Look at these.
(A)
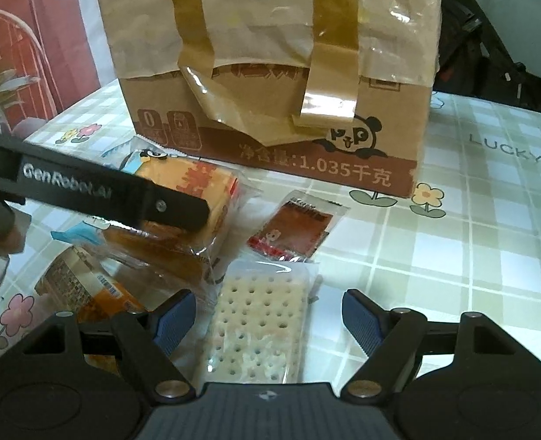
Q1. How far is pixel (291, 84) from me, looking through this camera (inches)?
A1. 8.3 inches

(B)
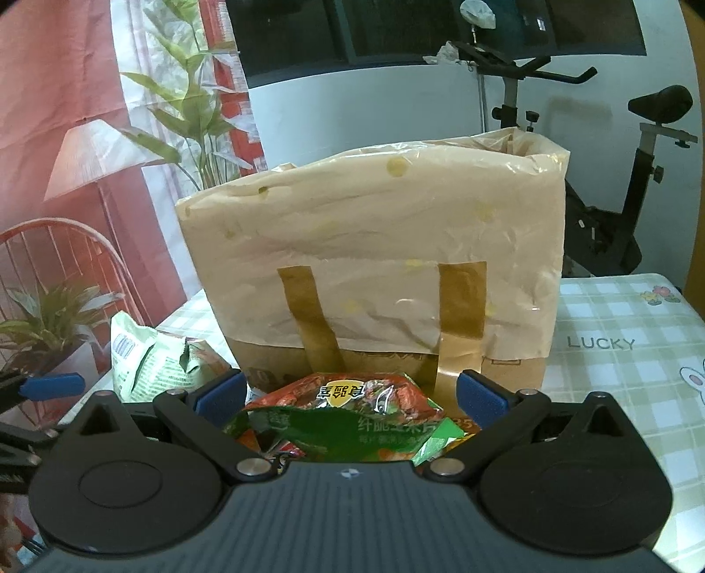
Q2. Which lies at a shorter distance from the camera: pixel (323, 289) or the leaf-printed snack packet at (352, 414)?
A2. the leaf-printed snack packet at (352, 414)

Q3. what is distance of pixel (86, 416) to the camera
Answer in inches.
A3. 2.4 inches

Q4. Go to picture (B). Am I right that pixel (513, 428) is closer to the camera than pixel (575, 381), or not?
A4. yes

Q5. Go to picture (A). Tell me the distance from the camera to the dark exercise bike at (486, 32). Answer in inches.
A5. 32.6 inches

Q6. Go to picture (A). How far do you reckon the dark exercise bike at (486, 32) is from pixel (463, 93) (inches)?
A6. 11.5 inches

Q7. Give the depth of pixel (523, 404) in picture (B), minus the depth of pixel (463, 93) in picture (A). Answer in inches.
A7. -39.2 inches

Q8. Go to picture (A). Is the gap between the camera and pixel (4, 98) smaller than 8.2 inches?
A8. no

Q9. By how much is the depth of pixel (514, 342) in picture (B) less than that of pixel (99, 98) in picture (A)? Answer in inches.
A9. 13.7 inches

